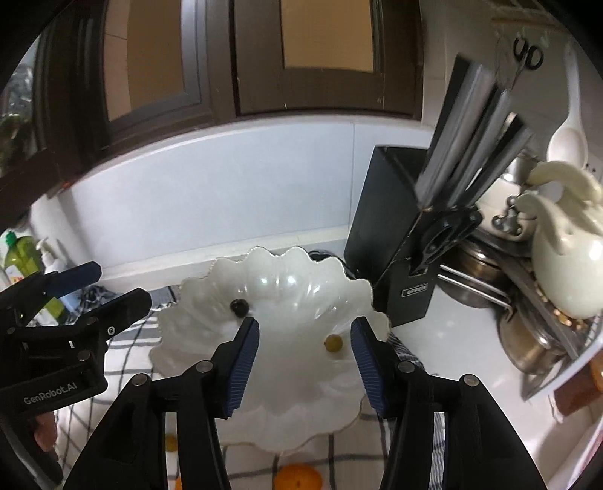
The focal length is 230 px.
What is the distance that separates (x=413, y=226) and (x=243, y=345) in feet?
0.573

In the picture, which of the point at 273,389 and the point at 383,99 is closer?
the point at 273,389

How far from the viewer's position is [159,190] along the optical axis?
30.5 cm

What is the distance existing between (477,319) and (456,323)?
0.163 ft

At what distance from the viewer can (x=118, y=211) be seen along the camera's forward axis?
299 millimetres

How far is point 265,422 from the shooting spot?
19.8 centimetres

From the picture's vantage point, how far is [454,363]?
0.255 m

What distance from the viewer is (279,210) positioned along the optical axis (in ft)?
1.246

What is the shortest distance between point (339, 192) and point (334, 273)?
0.145m

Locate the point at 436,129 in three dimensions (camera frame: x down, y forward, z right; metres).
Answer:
(-0.099, 0.135, 0.099)

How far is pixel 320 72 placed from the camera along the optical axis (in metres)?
0.299

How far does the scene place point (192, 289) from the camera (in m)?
0.308

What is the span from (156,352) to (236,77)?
1.368 feet

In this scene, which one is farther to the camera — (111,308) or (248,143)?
(248,143)

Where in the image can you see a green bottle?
(23, 260)

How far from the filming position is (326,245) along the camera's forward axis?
1.385ft

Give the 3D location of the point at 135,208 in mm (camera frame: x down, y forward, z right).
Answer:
(-86, 307, -284)

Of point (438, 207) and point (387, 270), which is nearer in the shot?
point (438, 207)

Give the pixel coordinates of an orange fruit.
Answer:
(298, 479)
